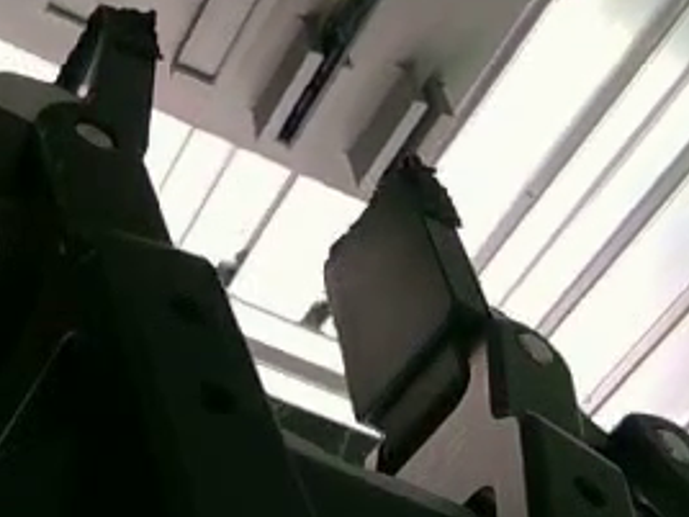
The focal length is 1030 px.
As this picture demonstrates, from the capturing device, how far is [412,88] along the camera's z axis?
0.316 m

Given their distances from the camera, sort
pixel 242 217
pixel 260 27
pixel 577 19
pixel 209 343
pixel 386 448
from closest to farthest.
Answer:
pixel 209 343
pixel 386 448
pixel 260 27
pixel 577 19
pixel 242 217

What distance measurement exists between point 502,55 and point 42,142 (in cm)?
25.3

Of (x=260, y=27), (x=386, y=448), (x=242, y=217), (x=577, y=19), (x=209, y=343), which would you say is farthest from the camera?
(x=242, y=217)

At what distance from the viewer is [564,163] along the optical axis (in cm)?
36.3

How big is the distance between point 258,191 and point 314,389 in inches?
3.64

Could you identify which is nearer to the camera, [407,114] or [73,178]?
[73,178]

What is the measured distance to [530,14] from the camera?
330 millimetres

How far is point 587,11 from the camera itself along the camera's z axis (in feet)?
1.089

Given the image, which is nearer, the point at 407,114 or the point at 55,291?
the point at 55,291

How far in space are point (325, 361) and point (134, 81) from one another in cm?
28.2

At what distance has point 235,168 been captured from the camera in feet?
1.151

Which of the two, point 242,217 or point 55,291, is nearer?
point 55,291

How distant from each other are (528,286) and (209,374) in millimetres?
318

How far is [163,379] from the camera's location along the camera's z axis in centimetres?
7.8

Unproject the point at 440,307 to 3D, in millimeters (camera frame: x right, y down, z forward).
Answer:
(12, 6, 130)

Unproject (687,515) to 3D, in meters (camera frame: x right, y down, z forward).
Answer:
(0.035, 0.027, 0.114)

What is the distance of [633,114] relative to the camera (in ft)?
1.164

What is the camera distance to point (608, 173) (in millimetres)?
366

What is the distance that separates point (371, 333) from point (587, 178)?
0.242m

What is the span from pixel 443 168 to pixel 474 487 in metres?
0.261

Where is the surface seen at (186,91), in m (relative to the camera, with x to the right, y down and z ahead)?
(-0.050, -0.053, 0.320)

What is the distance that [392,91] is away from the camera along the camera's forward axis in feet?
1.077
